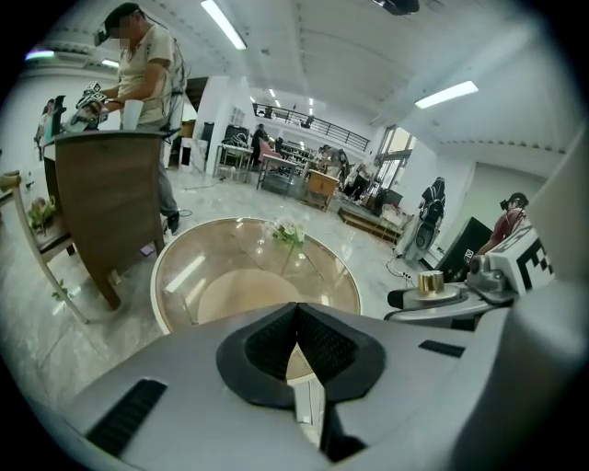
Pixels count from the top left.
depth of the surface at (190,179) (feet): 7.1
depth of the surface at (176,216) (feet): 3.1
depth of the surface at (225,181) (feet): 8.8
